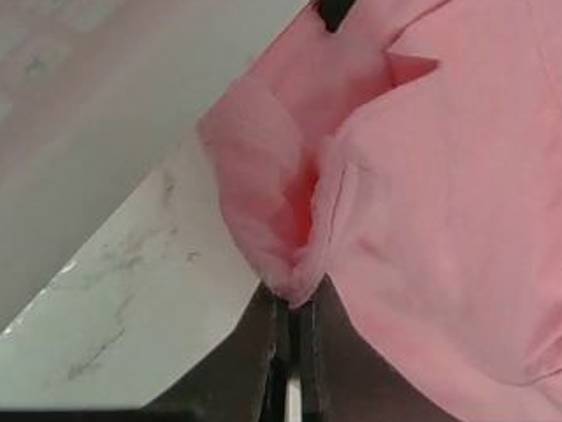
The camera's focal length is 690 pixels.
Q1. The point at column 27, row 180: less than 200 mm from camera?
A1. Yep.

Q2. Would you say the point at column 420, row 224 is behind the point at column 139, row 215, depth-wise, from the camera's view?
A2. Yep.

Q3. Depth of the point at column 522, row 27 from the viewer? Give it in millimeters. Number only.
A3. 266

Q4. Depth of the point at column 396, row 294 from the viewer? Give it in millimeters. Number only.
A4. 252

Q5. How far from the camera would you say the point at column 380, row 23 is? Give it in millimeters. Number only.
A5. 235

Q6. What is the depth value of the point at column 192, row 354? Give it in millimeters. Number only.
A6. 222

